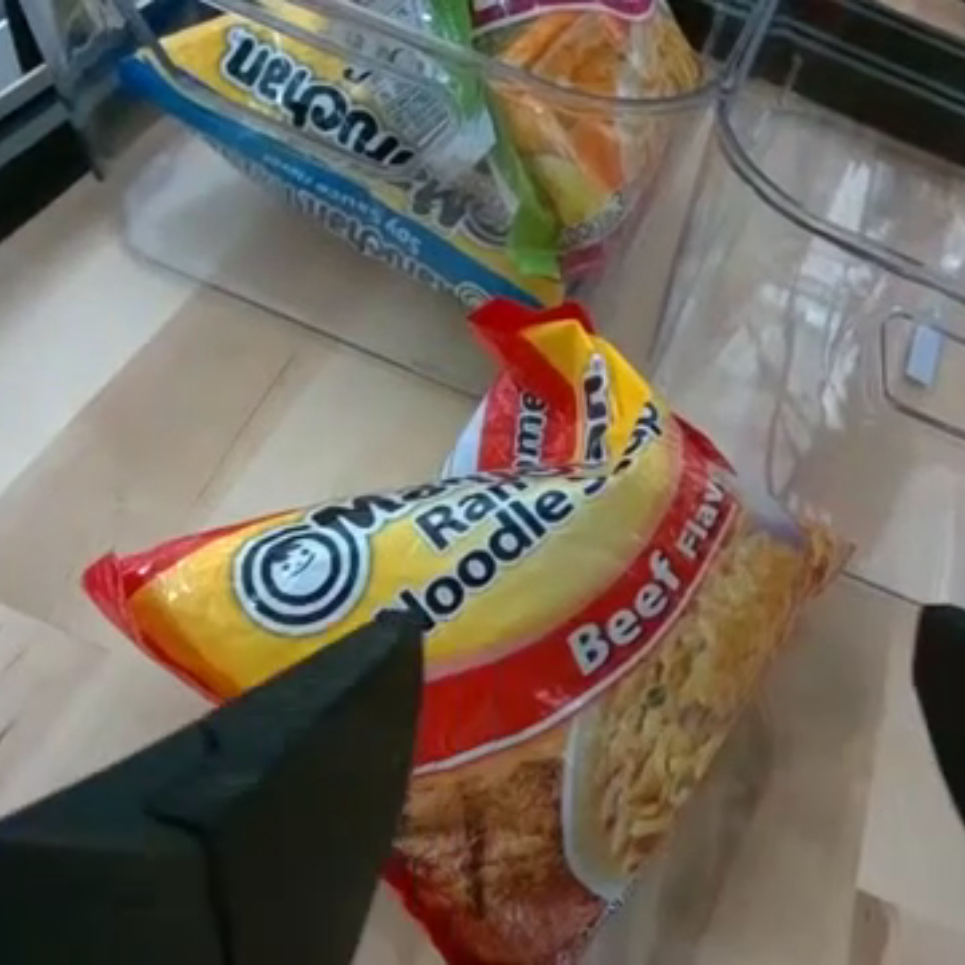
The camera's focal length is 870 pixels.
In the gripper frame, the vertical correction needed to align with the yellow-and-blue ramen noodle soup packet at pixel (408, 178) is 5.5 cm up.
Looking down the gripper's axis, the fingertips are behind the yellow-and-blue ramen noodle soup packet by 13.9 cm.
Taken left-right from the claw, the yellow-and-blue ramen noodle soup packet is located 5.8 cm to the left.
